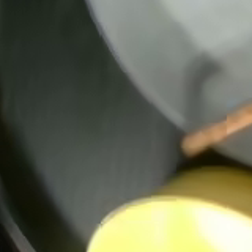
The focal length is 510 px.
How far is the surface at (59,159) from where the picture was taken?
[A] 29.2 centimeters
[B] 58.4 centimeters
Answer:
A
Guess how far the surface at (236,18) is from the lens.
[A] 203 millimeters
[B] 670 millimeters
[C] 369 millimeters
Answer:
A
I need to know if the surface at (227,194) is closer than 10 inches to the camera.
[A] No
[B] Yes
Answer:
B
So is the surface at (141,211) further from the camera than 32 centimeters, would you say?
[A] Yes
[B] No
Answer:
B
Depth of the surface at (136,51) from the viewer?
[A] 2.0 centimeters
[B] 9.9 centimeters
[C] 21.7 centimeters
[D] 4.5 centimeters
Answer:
C
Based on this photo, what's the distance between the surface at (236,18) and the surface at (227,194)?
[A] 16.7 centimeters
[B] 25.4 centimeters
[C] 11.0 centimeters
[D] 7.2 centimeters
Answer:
D
